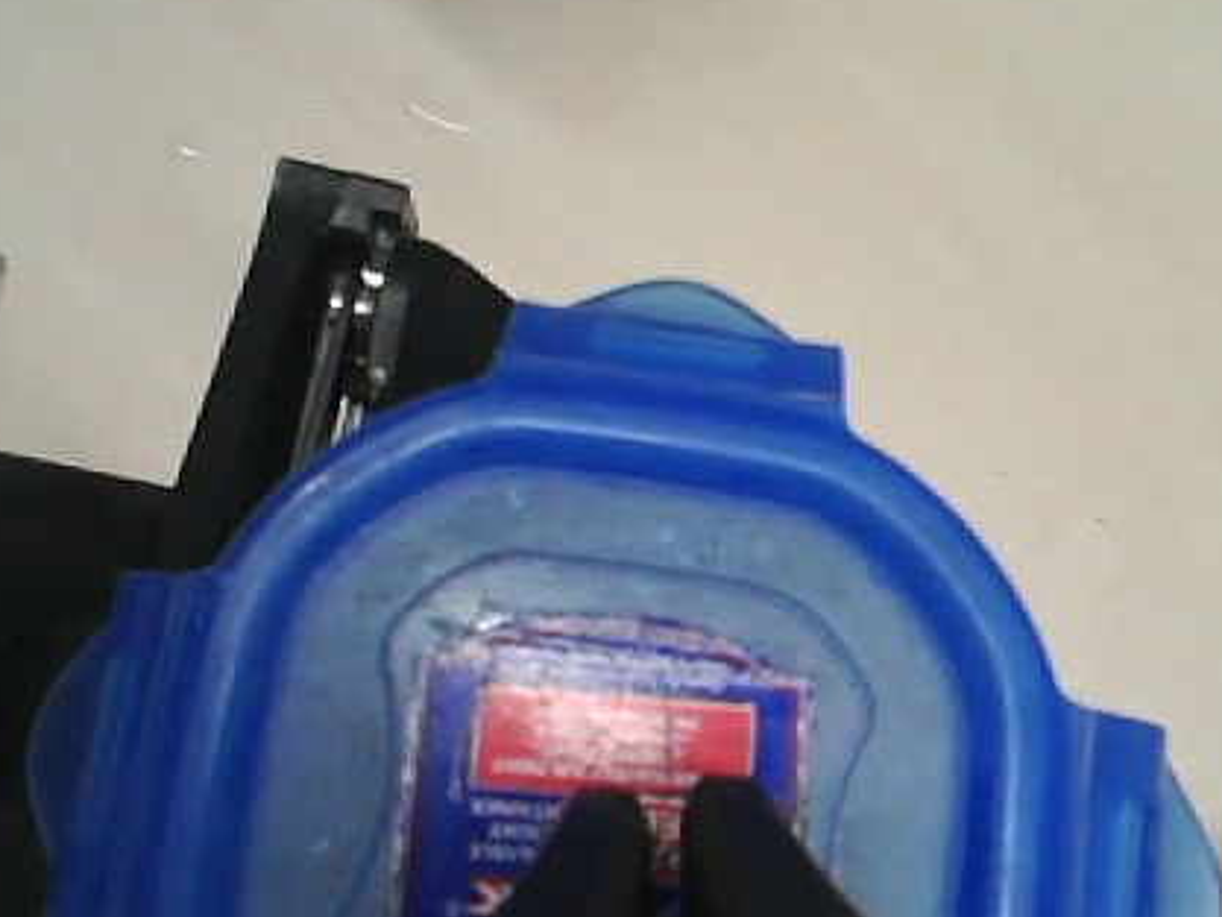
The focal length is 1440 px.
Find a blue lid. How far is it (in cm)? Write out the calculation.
Location: (625, 561)
Edge pixels: (34, 748), (1049, 675)
Apparent span = √((1049 - 34)² + (748 - 675)²) = 1018 px
Actual span ≈ 9.9 cm
Distance from the camera = focal length · actual span / apparent span = 1440 · 9.9 / 1018 = 14.0 cm
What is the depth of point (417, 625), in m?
0.133
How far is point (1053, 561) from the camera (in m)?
0.319
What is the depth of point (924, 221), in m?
0.332
